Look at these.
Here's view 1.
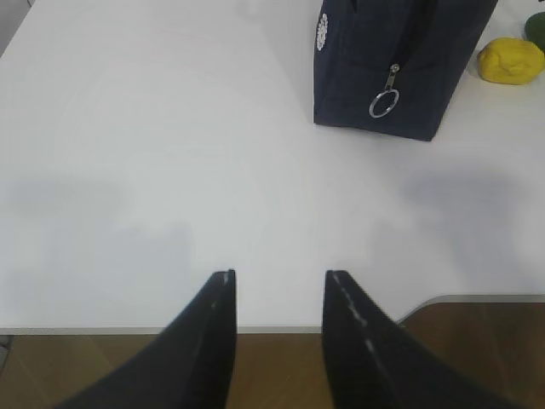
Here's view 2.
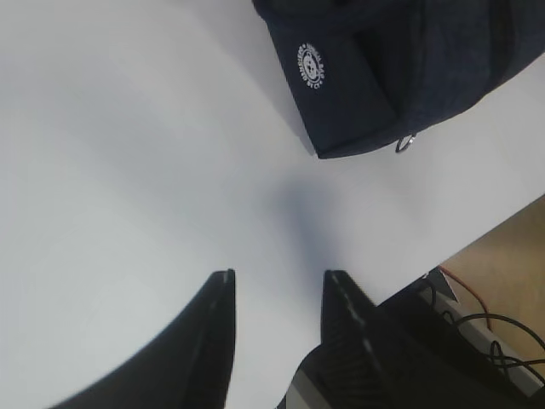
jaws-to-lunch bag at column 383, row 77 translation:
6.4 centimetres right, 4.8 centimetres up, 16.6 centimetres forward
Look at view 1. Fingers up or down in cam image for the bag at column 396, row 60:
up
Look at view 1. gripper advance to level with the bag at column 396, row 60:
17.8 centimetres
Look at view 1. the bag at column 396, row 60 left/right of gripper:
right
